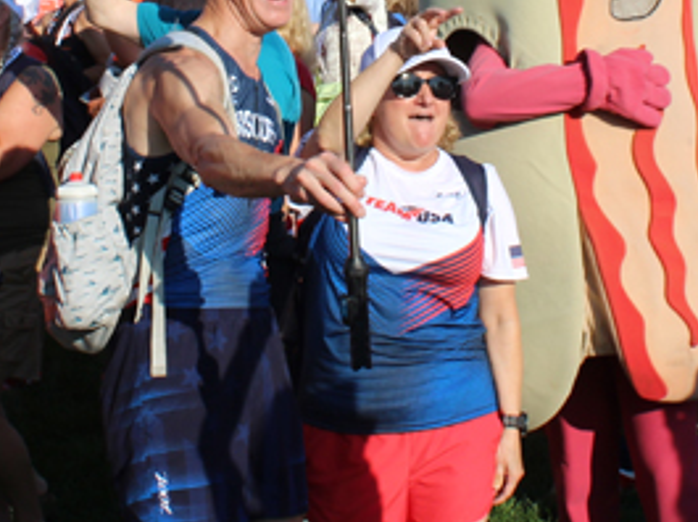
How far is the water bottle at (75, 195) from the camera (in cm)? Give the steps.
Endpoints: (75, 172), (75, 222)
Real size ≈ 9.9 cm
Apparent size = 222 − 172 = 50 px
Focal length ≈ 1490 px
Distance from the camera = focal length × real size / apparent size = 1490 × 9.9 / 50 = 295.0 cm
